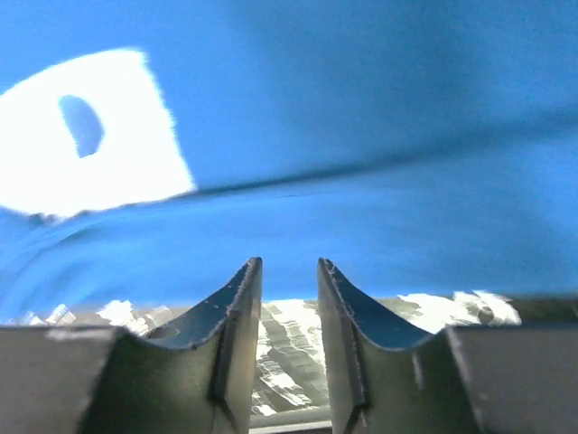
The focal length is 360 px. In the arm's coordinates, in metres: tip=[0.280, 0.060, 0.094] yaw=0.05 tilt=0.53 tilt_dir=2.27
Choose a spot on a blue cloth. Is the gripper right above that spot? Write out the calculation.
Blue cloth: pixel (390, 139)
Where the gripper would land: (335, 195)
Gap right in the image: about 0.030 m
Gap up in the image: about 0.037 m
Image right, in the arm's axes = (cos(yaw), sin(yaw)) = (cos(0.05), sin(0.05)) = (0.999, 0.050)
Image up, in the arm's axes = (-sin(yaw), cos(yaw)) = (-0.050, 0.999)
Move = gap right * image right + gap up * image up = 0.030 * (0.999, 0.050) + 0.037 * (-0.050, 0.999) = (0.028, 0.038) m
Target = tip + move = (0.280, 0.060) + (0.028, 0.038) = (0.308, 0.098) m
Distance to move = sqrt(0.028^2 + 0.038^2) = 0.047 m
Lined up (within 0.02 m)? 0.047 >= 0.02, so no
